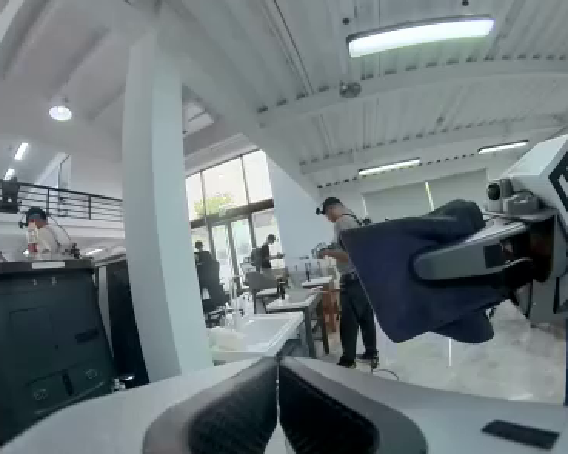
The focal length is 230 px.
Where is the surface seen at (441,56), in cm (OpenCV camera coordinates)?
(155.5, -171.4, 179.2)

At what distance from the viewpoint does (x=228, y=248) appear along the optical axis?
16.694 feet

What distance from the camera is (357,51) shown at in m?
1.424

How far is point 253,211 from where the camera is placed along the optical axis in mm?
5318

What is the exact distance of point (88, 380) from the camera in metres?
0.622

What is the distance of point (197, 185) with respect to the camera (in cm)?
552.9

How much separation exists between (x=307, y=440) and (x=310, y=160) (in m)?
4.366

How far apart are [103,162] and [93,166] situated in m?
0.347

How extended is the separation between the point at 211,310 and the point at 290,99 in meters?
2.726

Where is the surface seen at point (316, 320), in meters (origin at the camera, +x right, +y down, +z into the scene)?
(0.396, 1.127, 2.640)

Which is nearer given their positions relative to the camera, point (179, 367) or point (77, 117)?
point (179, 367)

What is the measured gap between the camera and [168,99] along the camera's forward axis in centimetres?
103.1

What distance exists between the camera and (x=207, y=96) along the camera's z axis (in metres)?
1.678

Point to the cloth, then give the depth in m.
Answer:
[419,277], 0.191 m

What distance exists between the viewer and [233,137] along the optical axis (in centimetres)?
526.1

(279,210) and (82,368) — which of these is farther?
(279,210)

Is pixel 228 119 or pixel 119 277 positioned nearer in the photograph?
pixel 119 277

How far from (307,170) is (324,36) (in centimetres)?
273.3
